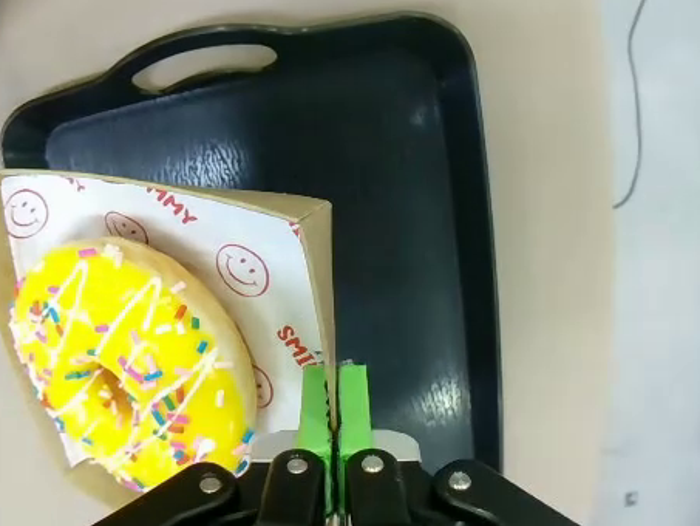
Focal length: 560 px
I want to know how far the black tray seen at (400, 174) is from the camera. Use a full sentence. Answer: The black tray seen at (400, 174) has a depth from the camera of 0.317 meters.
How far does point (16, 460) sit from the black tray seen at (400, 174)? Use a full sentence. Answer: In the real scene, the black tray seen at (400, 174) and point (16, 460) are separated by 0.449 meters, point to point.
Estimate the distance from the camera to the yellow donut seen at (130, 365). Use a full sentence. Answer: In camera coordinates, the yellow donut seen at (130, 365) has a depth of 0.150 meters.
